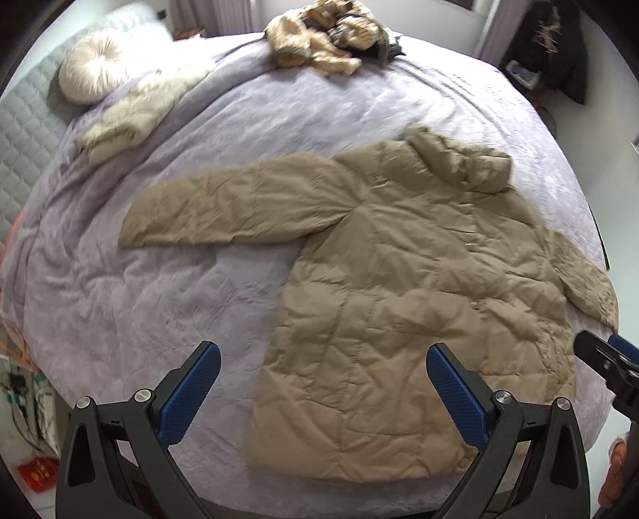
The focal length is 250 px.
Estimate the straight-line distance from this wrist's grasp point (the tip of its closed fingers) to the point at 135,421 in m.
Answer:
0.10

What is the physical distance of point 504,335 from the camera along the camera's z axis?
0.28m

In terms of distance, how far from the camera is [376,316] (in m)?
0.30

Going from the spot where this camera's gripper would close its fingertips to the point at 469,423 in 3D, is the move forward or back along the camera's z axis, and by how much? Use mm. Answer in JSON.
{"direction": "back", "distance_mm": 63}

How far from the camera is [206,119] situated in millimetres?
488

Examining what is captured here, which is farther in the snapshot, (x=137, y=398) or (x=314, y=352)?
(x=314, y=352)

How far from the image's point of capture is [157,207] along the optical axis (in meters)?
0.37

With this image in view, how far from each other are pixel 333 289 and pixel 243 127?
0.44 m

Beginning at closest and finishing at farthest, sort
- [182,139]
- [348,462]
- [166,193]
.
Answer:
1. [348,462]
2. [166,193]
3. [182,139]

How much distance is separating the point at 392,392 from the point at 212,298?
273 mm

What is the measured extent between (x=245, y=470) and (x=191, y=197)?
0.44 meters

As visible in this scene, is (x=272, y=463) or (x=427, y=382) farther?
(x=427, y=382)

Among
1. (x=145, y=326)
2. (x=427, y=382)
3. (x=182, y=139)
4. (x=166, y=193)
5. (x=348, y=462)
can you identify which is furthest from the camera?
(x=182, y=139)

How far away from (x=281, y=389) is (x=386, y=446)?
14.2cm

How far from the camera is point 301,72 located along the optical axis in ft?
1.89

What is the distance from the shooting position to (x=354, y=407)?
0.25 metres

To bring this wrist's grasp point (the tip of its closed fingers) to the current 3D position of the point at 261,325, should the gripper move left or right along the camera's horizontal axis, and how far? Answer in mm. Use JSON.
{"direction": "left", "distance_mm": 80}

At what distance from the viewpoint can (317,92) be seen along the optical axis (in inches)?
20.87

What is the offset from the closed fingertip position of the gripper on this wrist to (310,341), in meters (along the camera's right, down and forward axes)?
(-0.012, 0.046, 0.151)

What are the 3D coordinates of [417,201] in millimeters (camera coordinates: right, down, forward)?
(163, -121, 383)

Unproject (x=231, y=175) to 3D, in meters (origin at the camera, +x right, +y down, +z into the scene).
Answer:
(-0.160, -0.173, 0.394)

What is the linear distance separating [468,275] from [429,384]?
17.0cm

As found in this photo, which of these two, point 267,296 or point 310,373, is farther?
point 267,296

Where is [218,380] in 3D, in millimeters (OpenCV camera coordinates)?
(-139, 146, 289)

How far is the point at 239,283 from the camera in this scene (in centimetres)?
33.9

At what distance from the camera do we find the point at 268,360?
282 mm

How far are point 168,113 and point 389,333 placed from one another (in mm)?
680
